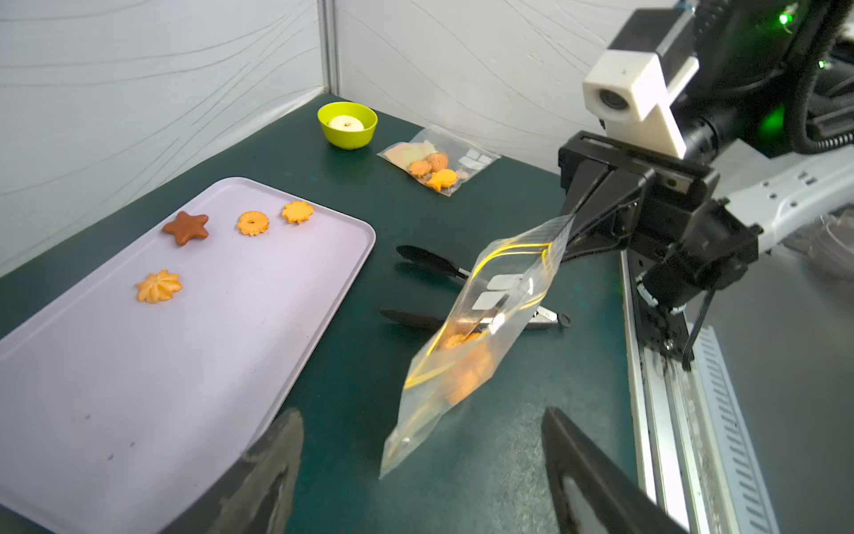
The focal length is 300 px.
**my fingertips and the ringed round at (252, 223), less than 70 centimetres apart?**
Yes.

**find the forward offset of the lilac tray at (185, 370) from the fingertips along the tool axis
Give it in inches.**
Approximately 6.2 inches.

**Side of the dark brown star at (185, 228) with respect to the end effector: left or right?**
Left.

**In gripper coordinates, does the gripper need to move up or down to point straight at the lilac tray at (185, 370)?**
Down.

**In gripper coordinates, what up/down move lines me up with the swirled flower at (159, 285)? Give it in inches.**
3.7 inches down.

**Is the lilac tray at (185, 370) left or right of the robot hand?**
Left.

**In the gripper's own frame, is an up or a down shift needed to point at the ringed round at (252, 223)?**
Down.

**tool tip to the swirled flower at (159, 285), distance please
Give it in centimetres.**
Approximately 39.0 centimetres.

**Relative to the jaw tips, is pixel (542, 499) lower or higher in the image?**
Lower.

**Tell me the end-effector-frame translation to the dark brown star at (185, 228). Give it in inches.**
12.2 inches left, 2.3 inches down, 12.0 inches forward.

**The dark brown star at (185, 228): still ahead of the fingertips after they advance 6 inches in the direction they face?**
Yes.

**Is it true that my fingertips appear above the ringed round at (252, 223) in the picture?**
No.

